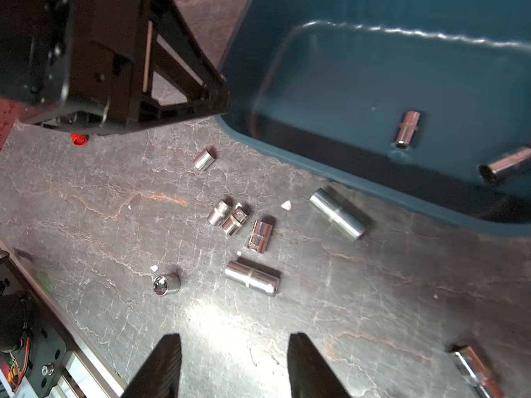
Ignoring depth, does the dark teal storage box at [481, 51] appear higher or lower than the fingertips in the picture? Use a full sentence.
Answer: The dark teal storage box at [481, 51] is higher in the picture.
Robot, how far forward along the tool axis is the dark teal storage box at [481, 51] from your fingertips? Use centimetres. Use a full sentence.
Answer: Along where the gripper points, the separation between its tips and the dark teal storage box at [481, 51] is 16.9 centimetres.
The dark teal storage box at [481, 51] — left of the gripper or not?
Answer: no
